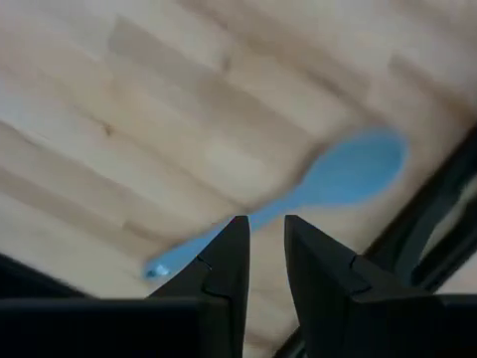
[request] Quick one: lateral offset from the jaws to the grey spatula at (308,189)?
[reply] Right by 4.7 cm
[request] Along the direction of approach, how far does the grey spatula at (308,189) lie ahead of the tips?
[reply] 16.3 cm
